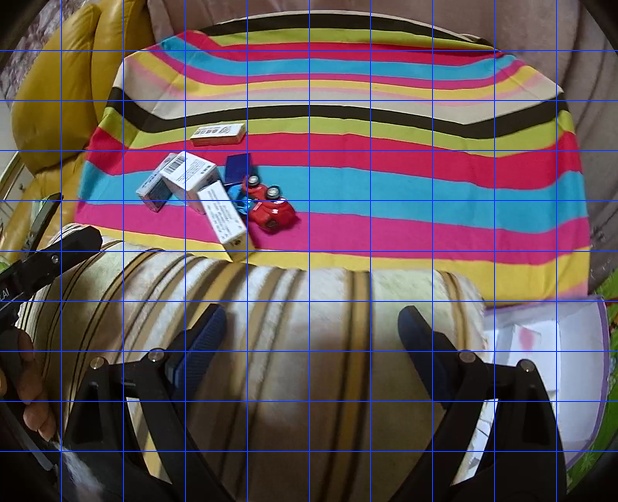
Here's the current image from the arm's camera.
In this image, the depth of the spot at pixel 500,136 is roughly twenty-six centimetres.
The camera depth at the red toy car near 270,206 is nineteen centimetres.
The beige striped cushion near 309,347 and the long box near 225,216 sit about thirteen centimetres from each other.
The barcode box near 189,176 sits twenty-one centimetres from the camera.
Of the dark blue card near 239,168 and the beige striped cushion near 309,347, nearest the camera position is the beige striped cushion.
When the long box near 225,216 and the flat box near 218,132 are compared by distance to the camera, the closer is the long box.
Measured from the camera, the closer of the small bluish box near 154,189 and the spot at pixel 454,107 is the small bluish box near 154,189.
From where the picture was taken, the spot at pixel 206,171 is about twenty-one centimetres away.
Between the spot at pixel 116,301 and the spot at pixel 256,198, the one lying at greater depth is the spot at pixel 256,198.
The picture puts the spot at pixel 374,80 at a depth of thirty-nine centimetres.
